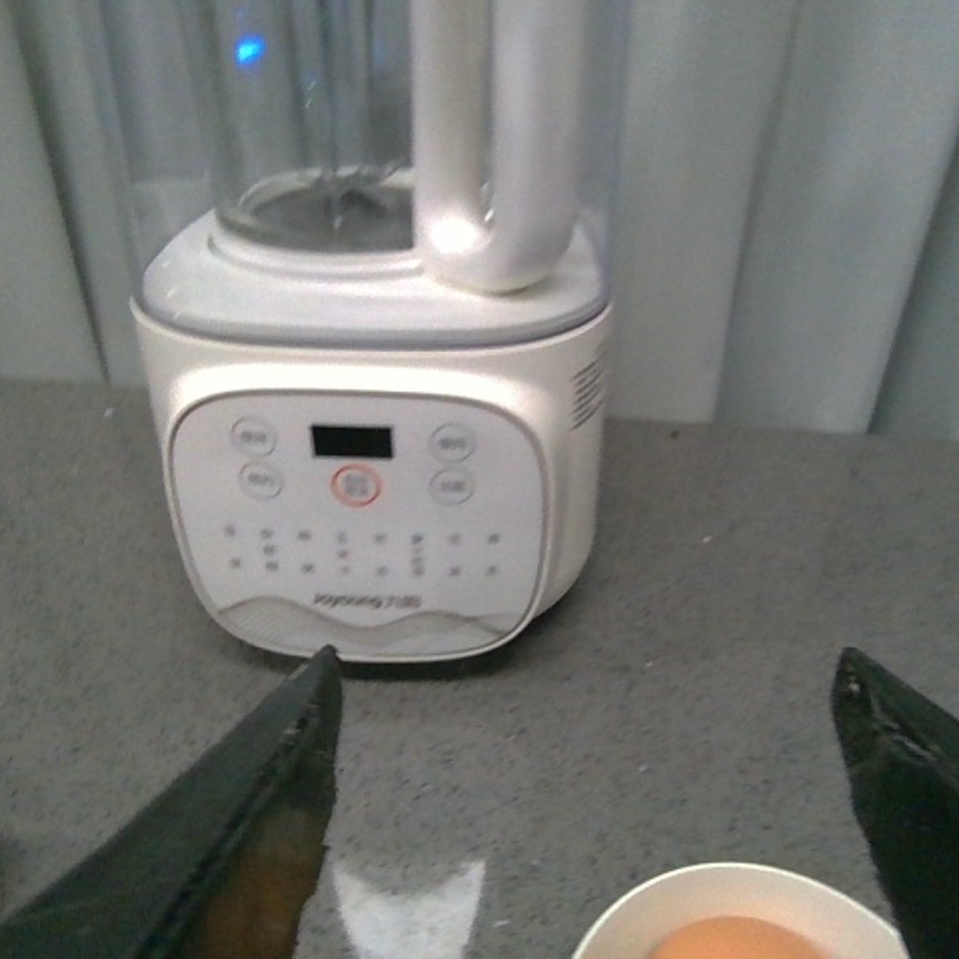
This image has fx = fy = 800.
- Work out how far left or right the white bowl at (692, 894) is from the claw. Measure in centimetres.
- 4.7 centimetres right
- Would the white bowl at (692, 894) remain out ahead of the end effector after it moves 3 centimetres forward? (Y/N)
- Y
